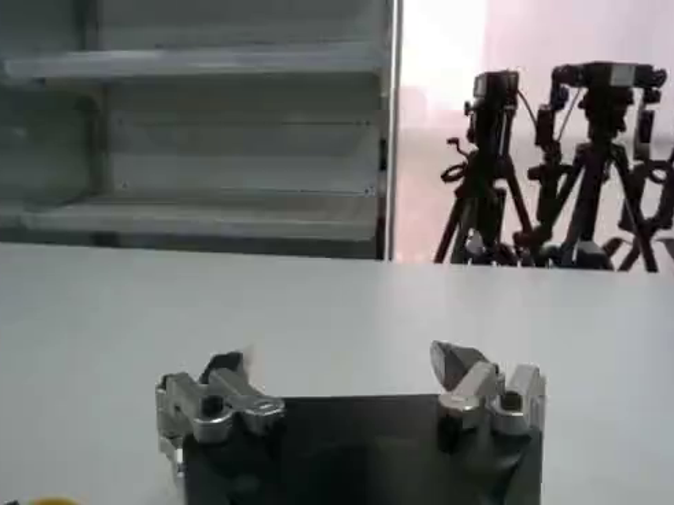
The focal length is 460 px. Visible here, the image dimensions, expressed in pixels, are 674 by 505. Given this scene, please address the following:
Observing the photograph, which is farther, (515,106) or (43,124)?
(43,124)

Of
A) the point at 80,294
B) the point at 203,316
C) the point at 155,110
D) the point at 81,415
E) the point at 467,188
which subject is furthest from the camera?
the point at 155,110

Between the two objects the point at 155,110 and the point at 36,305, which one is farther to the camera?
the point at 155,110

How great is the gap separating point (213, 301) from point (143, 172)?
1.156 metres

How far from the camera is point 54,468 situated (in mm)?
235

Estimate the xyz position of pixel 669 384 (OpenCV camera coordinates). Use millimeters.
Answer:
(230, 92, 310)

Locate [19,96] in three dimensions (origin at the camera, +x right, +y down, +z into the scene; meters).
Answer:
(-0.810, -0.397, 1.156)

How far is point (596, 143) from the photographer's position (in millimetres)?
1076

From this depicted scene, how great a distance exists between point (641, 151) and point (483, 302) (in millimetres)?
971

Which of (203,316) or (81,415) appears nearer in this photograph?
(81,415)

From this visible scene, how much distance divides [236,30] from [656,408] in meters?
1.383

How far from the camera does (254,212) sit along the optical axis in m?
1.156

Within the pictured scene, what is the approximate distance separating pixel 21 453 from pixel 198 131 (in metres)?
1.271

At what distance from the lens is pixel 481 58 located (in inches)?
55.76

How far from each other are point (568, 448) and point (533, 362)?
9.5cm

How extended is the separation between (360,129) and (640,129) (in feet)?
2.365

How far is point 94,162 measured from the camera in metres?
1.431

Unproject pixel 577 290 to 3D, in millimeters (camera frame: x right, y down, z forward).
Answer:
(256, 40, 482)

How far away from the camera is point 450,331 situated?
15.37 inches

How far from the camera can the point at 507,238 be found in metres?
1.206

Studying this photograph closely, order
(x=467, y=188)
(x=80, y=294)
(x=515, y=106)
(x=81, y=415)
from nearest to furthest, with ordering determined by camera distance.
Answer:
(x=81, y=415), (x=80, y=294), (x=515, y=106), (x=467, y=188)

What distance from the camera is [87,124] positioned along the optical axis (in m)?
1.398

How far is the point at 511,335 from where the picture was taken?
38.1cm
